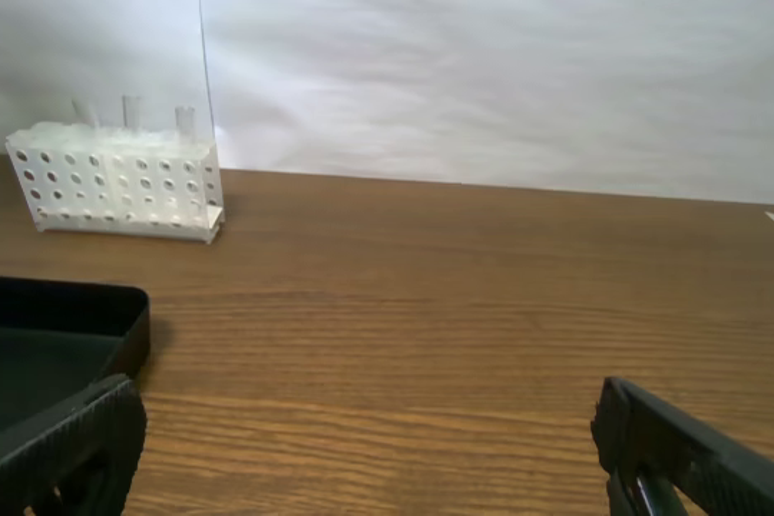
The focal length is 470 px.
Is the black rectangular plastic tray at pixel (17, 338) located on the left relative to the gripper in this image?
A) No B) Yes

B

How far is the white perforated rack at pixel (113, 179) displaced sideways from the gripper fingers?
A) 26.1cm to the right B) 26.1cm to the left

B

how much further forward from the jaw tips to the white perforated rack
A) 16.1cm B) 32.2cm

B

